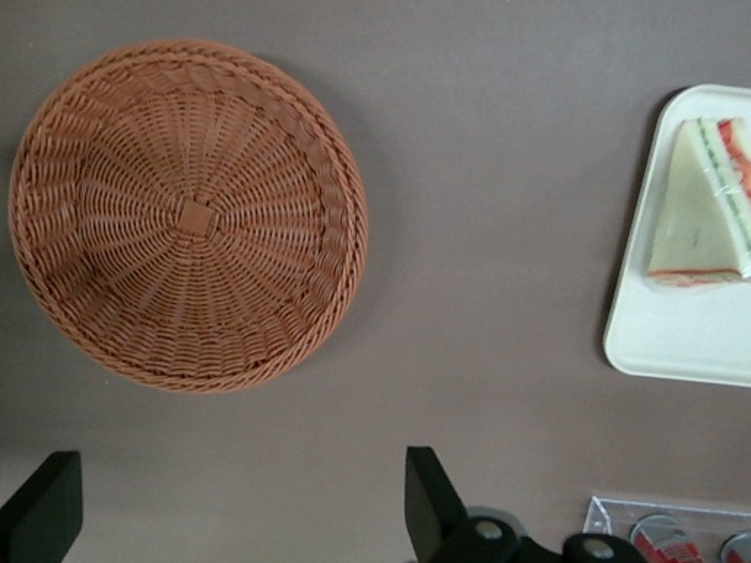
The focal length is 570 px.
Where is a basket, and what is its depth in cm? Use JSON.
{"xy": [189, 212], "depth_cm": 49.2}
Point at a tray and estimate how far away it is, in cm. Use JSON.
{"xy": [718, 334], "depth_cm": 52.2}
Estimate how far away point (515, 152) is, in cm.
49.0
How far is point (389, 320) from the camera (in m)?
0.528
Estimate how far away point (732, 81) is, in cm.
47.3
